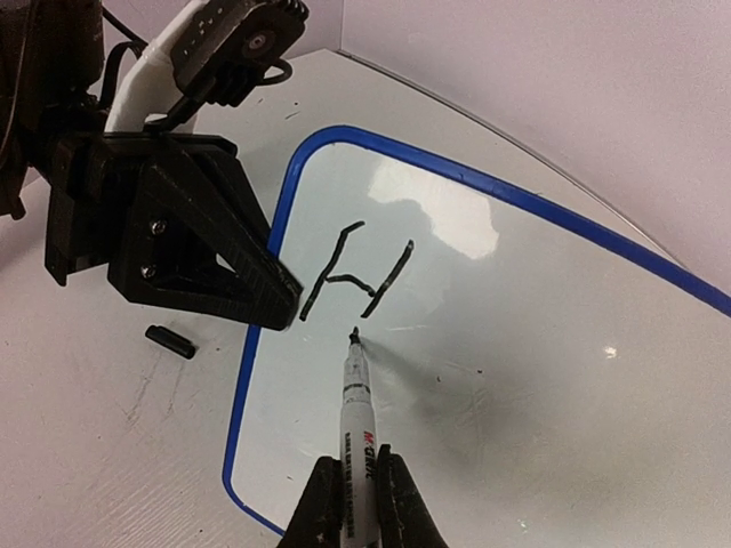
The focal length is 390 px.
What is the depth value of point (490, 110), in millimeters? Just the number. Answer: 523
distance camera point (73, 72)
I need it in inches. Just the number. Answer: 5.6
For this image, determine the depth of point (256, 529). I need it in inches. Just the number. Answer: 8.1
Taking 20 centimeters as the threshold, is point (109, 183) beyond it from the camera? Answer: no
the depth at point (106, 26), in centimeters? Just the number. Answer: 34.9
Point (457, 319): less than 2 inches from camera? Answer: no
